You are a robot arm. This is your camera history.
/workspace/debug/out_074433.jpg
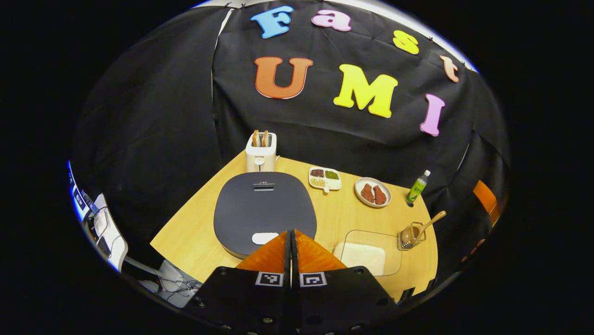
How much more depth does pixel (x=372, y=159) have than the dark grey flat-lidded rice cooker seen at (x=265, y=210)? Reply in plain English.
Around 21.3 inches, I think.
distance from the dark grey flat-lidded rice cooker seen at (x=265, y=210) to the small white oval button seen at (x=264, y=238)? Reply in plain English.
Looks like 2.7 inches.
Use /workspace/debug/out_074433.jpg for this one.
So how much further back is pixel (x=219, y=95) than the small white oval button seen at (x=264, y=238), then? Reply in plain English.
Estimated 19.6 inches.
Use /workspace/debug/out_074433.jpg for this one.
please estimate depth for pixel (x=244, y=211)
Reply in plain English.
The camera is 10.8 inches from pixel (x=244, y=211).
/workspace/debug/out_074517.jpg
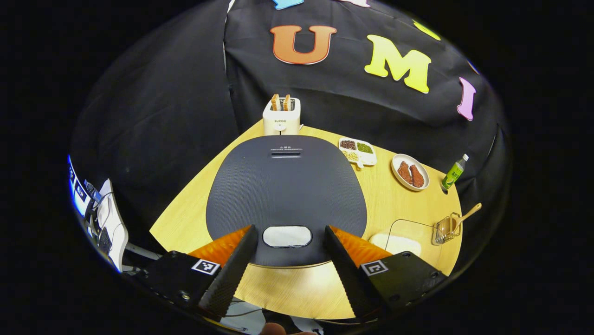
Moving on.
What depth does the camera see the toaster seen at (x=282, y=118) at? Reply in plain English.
Estimated at 16.3 inches.
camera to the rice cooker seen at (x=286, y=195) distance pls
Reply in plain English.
Roughly 6.9 inches from the viewpoint.
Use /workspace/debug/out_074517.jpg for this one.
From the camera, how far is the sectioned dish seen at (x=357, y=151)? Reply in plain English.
That's 21.8 inches.
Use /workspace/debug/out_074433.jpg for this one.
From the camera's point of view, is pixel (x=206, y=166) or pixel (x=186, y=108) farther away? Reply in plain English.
The more distant is pixel (x=206, y=166).
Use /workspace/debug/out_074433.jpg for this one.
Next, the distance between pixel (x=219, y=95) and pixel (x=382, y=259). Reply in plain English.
They're about 47.9 inches apart.
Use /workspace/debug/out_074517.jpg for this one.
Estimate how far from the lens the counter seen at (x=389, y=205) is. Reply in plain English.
The camera is 15.1 inches from the counter seen at (x=389, y=205).
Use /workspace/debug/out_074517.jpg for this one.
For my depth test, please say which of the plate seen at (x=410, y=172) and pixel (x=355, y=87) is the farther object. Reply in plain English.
That would be pixel (x=355, y=87).
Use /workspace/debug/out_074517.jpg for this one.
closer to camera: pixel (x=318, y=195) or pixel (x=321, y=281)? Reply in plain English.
Pixel (x=318, y=195) is the nearer one.
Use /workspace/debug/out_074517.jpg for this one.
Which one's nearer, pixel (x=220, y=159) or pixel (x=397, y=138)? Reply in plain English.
Pixel (x=220, y=159) is in front.
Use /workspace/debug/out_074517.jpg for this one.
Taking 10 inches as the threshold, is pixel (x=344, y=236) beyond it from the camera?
Nope
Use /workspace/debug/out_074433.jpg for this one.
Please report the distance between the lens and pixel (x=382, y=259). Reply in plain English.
The depth is 13.3 inches.
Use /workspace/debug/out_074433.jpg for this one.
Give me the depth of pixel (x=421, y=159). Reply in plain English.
Around 27.9 inches.
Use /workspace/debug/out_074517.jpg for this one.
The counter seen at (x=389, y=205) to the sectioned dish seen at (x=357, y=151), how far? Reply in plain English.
I'd say 10.7 inches.
